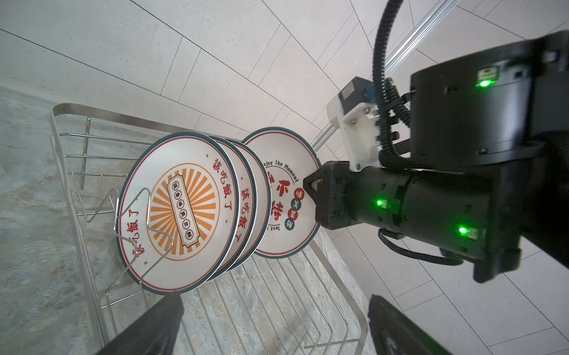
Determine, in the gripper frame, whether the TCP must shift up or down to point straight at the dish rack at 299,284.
down
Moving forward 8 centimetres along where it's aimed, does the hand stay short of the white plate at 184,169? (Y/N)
Y
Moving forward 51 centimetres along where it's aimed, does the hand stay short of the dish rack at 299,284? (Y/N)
N
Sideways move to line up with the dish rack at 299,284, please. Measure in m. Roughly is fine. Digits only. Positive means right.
+0.06
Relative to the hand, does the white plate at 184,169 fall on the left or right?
left
